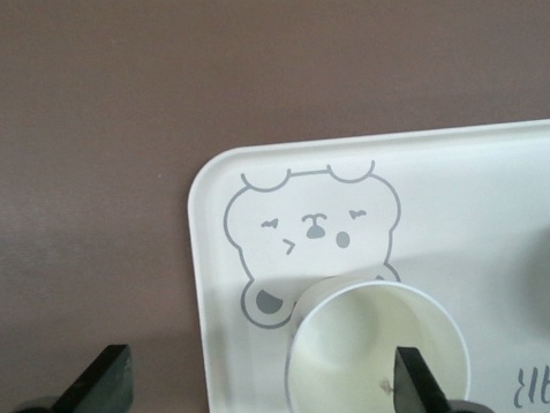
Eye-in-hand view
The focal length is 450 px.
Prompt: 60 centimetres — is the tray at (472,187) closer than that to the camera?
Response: yep

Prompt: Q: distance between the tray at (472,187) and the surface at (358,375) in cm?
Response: 13.1

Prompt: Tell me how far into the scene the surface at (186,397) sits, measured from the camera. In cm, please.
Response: 25.6

